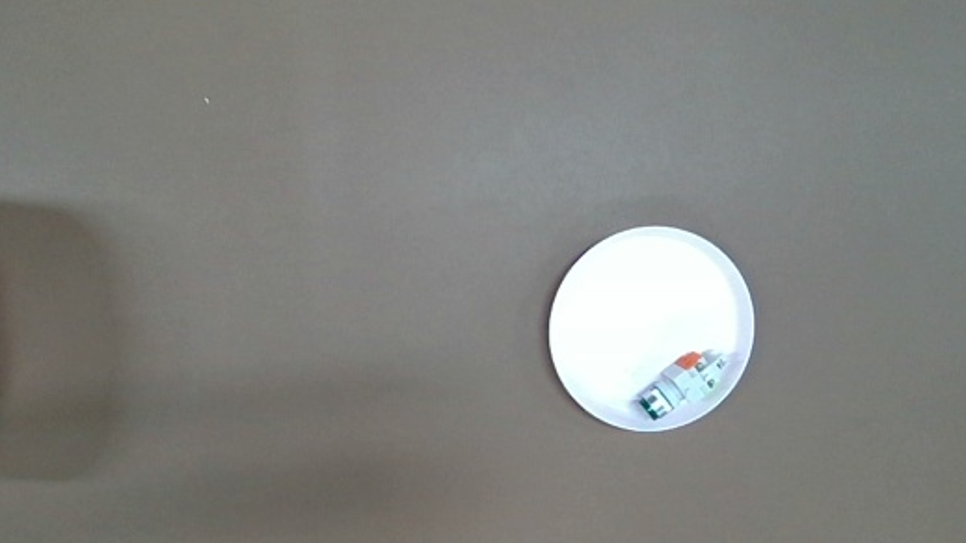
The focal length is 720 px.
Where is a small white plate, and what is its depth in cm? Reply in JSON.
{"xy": [654, 294], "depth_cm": 65.2}
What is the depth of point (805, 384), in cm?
67.1
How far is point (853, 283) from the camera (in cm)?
65.9
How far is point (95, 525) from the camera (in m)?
0.685
